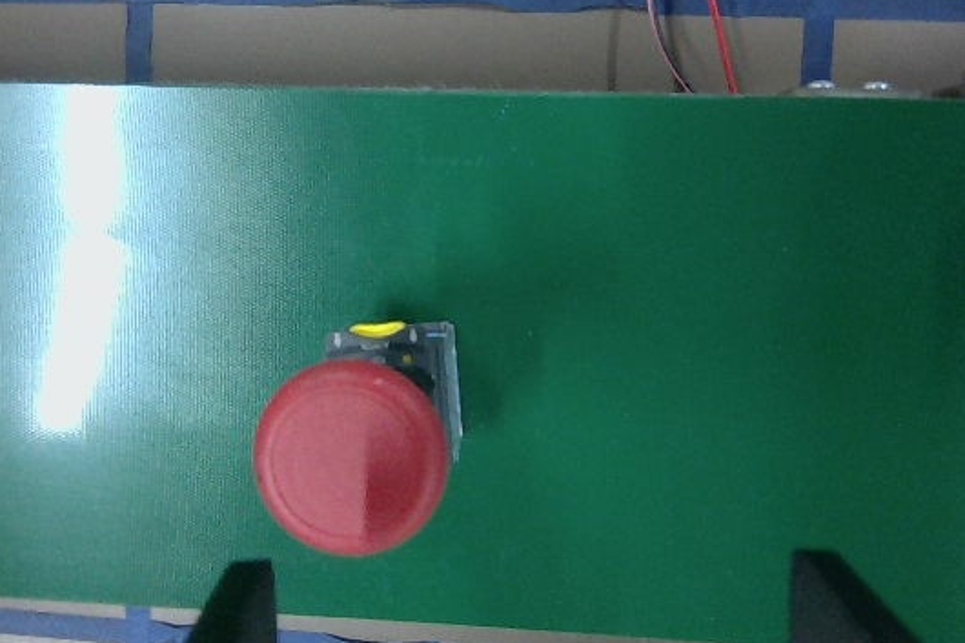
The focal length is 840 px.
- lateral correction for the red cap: Left 3.5 centimetres
